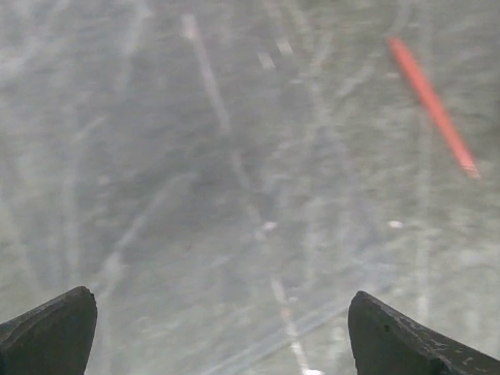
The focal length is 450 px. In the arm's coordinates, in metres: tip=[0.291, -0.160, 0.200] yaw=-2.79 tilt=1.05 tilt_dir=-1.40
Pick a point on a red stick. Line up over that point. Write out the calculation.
Red stick: pixel (402, 53)
Spot straight below the gripper: (157, 300)
Offset right in the picture ≈ 0.200 m
Offset up in the picture ≈ 0.213 m
Picture right, in the arm's axes = (cos(yaw), sin(yaw)) = (cos(-2.79), sin(-2.79)) = (-0.939, -0.344)
Picture up, in the arm's axes = (-sin(yaw), cos(yaw)) = (0.344, -0.939)
Move = offset right · picture right + offset up · picture up = 0.200 · (-0.939, -0.344) + 0.213 · (0.344, -0.939) = (-0.115, -0.269) m
New position = tip + move = (0.291, -0.160) + (-0.115, -0.269) = (0.176, -0.429) m
Length of the move = √((-0.115)² + (-0.269)²) = 0.293 m
Already lined up (within 0.02 m)? 0.293 ≥ 0.02, so no
